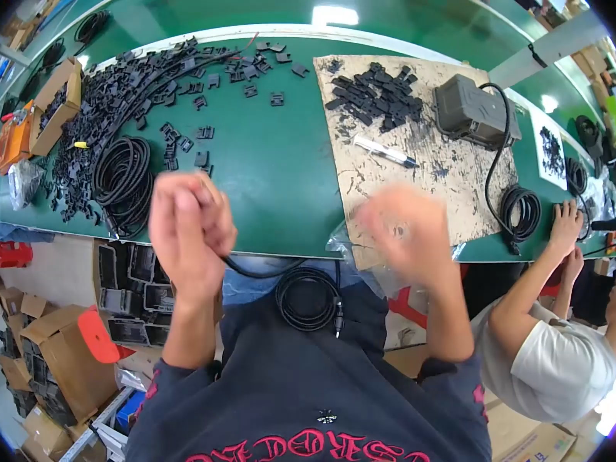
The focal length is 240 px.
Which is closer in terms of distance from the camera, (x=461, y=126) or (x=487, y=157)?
(x=461, y=126)

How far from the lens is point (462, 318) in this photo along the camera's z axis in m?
0.266

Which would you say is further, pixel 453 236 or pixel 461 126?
pixel 453 236

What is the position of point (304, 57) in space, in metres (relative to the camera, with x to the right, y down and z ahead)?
(-0.005, -0.310, 0.343)

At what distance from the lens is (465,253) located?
1.208ft

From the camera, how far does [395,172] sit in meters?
0.357

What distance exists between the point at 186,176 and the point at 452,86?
0.419 metres

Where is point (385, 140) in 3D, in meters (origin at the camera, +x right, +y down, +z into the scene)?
(0.126, -0.148, 0.354)

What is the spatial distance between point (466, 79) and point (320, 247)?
38.9cm

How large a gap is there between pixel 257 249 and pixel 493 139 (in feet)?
1.592

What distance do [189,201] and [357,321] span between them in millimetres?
410

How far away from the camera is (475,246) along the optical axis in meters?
0.366

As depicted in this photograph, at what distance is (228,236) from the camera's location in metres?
0.210

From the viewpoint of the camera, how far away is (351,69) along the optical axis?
34.6cm

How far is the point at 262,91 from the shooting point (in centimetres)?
34.4

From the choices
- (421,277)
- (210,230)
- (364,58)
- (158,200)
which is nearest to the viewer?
(158,200)

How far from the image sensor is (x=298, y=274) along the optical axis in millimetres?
476

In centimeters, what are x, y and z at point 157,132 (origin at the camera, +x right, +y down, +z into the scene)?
(-26.8, -17.6, 33.3)

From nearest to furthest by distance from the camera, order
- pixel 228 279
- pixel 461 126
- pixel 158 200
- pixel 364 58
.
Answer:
pixel 158 200
pixel 461 126
pixel 364 58
pixel 228 279

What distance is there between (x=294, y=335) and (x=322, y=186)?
25.8cm

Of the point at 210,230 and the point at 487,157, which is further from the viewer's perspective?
the point at 487,157

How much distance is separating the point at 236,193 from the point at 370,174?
211 millimetres

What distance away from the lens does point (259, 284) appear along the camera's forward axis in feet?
1.608
